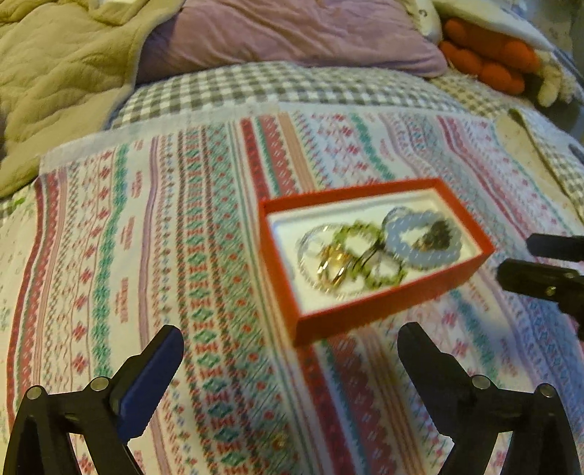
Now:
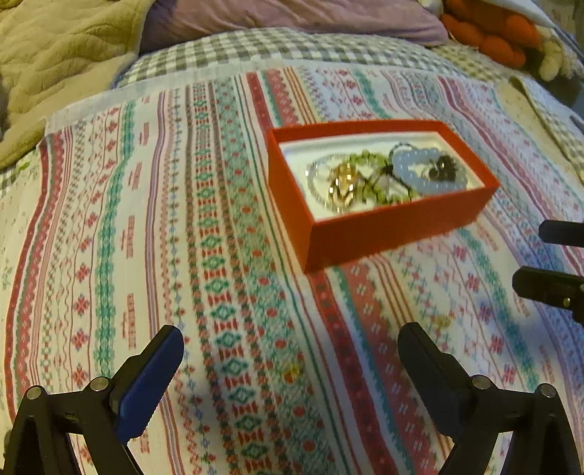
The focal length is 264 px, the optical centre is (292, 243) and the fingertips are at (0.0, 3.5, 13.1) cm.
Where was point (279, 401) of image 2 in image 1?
[267, 466]
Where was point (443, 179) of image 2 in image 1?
[437, 249]
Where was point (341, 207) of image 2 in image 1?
[329, 289]
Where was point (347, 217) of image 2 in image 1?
[333, 309]
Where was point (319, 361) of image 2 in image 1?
[304, 430]
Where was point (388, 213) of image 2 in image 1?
[376, 299]
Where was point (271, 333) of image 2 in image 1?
[260, 405]
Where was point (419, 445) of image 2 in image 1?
out of view
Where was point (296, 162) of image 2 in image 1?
[286, 234]
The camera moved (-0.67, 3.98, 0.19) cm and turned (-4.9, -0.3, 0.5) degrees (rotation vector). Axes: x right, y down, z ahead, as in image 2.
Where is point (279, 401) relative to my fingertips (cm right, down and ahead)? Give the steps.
Match in image 1: (267, 466)
Lens distortion: too large to triangulate
Estimated depth ~ 14.0 cm
Right of the camera ~ -0.8 cm
Down from the camera ~ 9.6 cm
Offset = (right, down, depth) - fingertips = (-0.8, 9.6, 14.0) - (0.0, 3.5, 13.1) = (-0.8, 6.1, 0.9) cm
Between the fingers? no
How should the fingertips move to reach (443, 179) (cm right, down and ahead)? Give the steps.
Match in image 1: (437, 249)
Lens distortion: too large to triangulate
Estimated depth ~ 19.3 cm
Right of the camera ~ 12.9 cm
Down from the camera ~ -5.4 cm
Offset = (right, down, depth) - fingertips = (12.9, -5.4, 19.3) - (0.0, 3.5, 13.1) = (12.9, -8.9, 6.2) cm
Between the fingers? no
